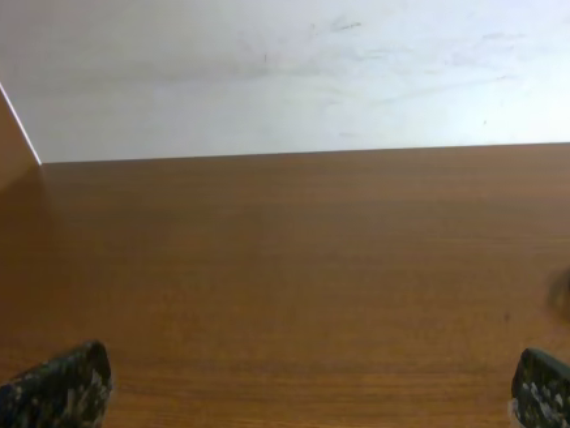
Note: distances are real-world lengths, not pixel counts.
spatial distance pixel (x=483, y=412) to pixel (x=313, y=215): 27.8 centimeters.
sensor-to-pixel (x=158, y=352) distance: 34.0 centimeters.
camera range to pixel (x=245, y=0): 55.0 centimeters.
